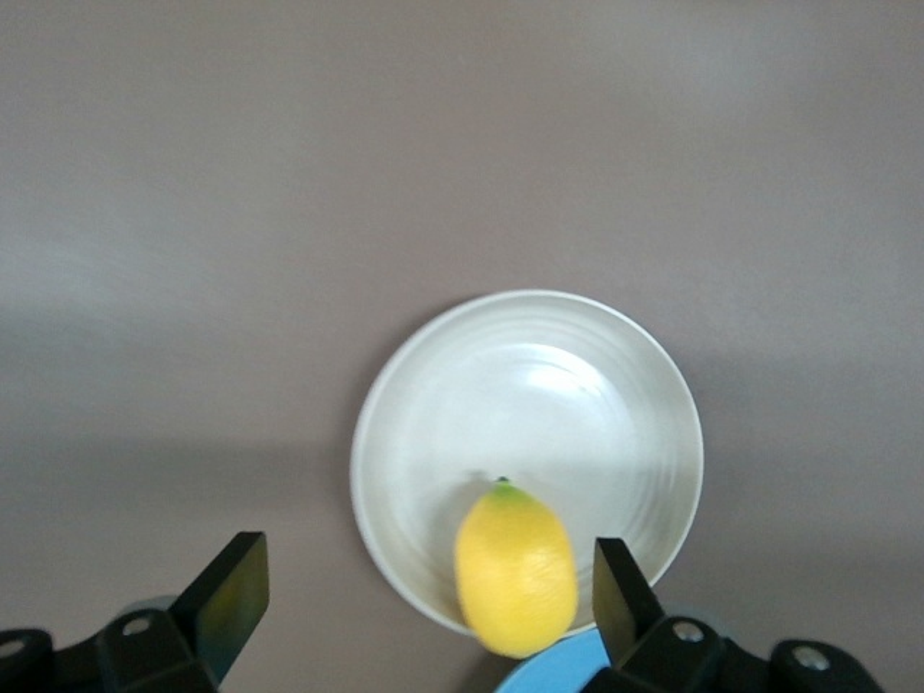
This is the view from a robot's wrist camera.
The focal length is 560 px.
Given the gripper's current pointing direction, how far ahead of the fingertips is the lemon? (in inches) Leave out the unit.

4.2

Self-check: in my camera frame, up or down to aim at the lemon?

down

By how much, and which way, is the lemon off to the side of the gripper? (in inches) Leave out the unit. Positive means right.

1.4

